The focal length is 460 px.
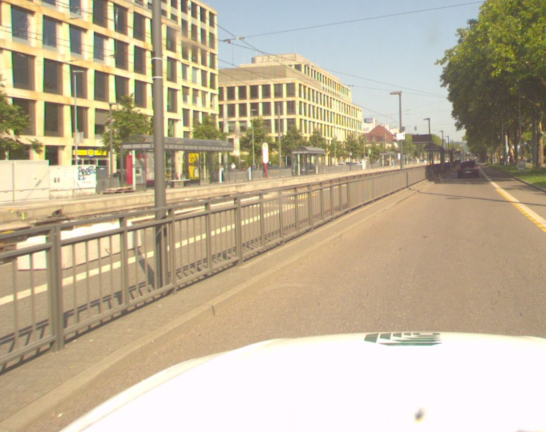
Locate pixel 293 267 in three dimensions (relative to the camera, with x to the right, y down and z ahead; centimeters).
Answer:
(37, 69, 668)

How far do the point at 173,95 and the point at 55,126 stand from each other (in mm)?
17219

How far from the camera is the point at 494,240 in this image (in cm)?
819

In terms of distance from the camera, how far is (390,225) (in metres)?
10.8

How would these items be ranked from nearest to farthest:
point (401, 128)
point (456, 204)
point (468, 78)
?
point (456, 204) → point (401, 128) → point (468, 78)

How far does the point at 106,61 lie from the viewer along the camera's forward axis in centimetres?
5164

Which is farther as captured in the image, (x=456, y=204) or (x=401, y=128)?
(x=401, y=128)

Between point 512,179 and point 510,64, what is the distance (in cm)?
1096

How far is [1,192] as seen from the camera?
71.2ft

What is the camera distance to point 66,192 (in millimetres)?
24156

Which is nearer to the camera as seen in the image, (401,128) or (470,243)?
(470,243)

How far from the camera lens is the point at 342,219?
36.1 ft

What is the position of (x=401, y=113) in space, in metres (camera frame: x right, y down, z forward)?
(6.20, -4.76, 21.12)

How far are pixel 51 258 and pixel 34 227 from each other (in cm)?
938

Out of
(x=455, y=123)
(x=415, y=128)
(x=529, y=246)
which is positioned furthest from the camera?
(x=455, y=123)

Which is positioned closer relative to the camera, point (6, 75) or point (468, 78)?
point (468, 78)

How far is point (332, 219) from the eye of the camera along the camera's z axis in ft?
35.3

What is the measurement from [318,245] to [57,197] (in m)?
18.7

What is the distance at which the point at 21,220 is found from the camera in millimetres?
17209

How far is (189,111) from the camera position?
8344 cm

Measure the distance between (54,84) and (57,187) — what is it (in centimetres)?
2697

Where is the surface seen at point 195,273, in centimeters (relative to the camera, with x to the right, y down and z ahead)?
(-89, 70, 666)

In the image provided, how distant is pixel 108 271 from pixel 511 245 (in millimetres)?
6448
